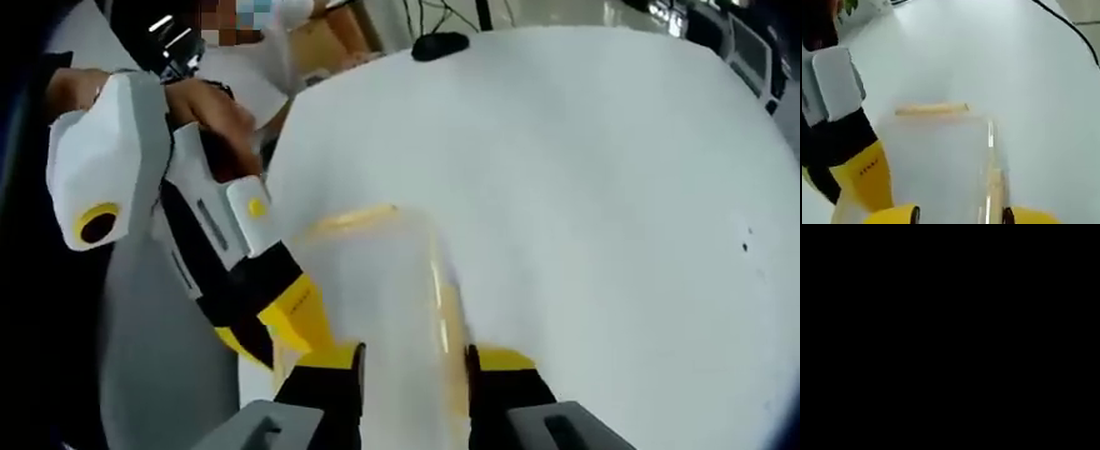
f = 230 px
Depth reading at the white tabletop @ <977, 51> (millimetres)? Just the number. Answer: 357
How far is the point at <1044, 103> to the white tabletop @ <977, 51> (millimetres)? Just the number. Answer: 154
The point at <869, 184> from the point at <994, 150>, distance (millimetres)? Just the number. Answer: 147
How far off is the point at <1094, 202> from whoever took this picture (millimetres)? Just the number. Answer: 159
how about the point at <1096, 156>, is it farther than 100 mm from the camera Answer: yep
